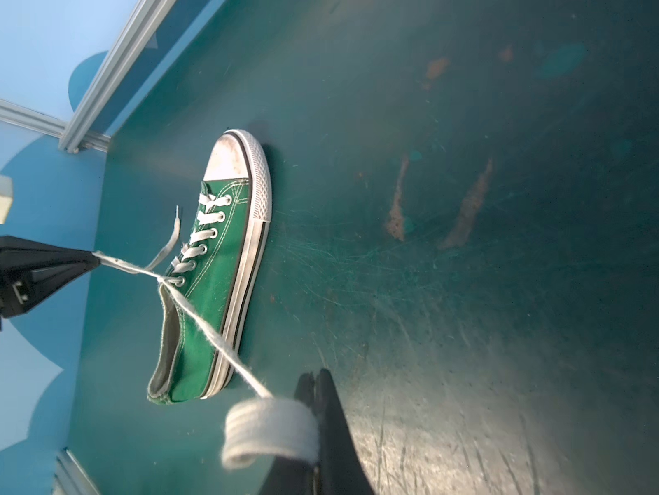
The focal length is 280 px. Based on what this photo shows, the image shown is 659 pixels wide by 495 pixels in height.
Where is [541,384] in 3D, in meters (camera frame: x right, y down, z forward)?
(0.103, 0.062, 0.150)

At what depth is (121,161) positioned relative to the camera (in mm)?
600

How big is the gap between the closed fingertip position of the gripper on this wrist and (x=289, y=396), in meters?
0.163

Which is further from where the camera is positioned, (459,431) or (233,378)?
(233,378)

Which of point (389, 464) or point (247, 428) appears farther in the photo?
point (389, 464)

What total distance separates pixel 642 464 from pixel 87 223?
941mm

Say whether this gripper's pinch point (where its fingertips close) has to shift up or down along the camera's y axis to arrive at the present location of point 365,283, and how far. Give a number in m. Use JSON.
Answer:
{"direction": "up", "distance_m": 0.020}

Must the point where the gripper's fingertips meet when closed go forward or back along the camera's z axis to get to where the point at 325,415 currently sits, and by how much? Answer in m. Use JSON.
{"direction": "back", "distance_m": 0.021}

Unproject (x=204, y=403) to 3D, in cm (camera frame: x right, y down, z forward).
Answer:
(-13.7, 15.8, 30.7)

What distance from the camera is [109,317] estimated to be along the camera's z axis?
514 millimetres

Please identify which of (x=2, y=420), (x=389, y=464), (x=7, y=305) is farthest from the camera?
(x=2, y=420)

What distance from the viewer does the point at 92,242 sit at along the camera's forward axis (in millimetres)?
683

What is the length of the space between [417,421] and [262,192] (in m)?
0.208

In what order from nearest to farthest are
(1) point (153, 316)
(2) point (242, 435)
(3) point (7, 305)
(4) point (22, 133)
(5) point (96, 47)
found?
(2) point (242, 435) < (3) point (7, 305) < (1) point (153, 316) < (5) point (96, 47) < (4) point (22, 133)

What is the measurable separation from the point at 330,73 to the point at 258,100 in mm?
105

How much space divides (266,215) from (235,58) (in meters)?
0.233

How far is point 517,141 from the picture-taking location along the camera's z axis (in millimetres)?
163

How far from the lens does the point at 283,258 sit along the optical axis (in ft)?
0.856

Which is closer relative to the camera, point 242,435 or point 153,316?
point 242,435

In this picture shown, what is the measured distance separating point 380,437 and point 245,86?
1.181 ft

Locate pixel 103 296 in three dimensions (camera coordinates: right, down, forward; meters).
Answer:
(-0.471, 0.094, 0.553)

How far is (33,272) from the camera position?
259 millimetres

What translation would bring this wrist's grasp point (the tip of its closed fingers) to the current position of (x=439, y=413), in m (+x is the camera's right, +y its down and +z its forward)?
(0.071, 0.046, 0.078)

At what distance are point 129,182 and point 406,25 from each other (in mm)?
578

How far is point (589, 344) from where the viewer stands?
5.59 inches

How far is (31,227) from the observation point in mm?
606

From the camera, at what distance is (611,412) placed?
0.448 ft
